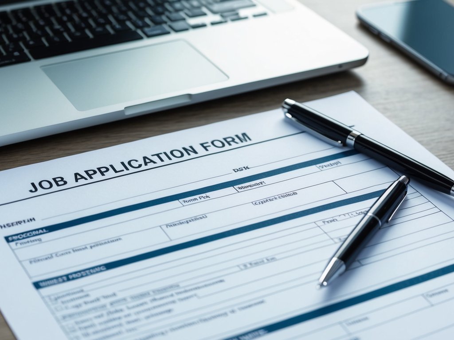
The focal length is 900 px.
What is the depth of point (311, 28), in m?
0.651
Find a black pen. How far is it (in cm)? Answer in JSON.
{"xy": [367, 147], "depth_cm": 55.5}
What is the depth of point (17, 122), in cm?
54.4
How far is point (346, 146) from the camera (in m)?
0.565
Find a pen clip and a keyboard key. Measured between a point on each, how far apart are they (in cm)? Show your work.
Pen clip: pixel (311, 130), depth ≈ 57.2 cm
Keyboard key: pixel (84, 45), depth ≈ 61.0 cm
Difference in the image plane ≈ 16.0 cm
Depth difference = 61.0 − 57.2 = 3.8 cm
Straight-line distance = √(difference in the image plane² + depth difference²) = √(16.0² + 3.8²) = 16.4 cm
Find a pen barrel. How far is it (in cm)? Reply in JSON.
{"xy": [404, 164], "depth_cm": 54.2}
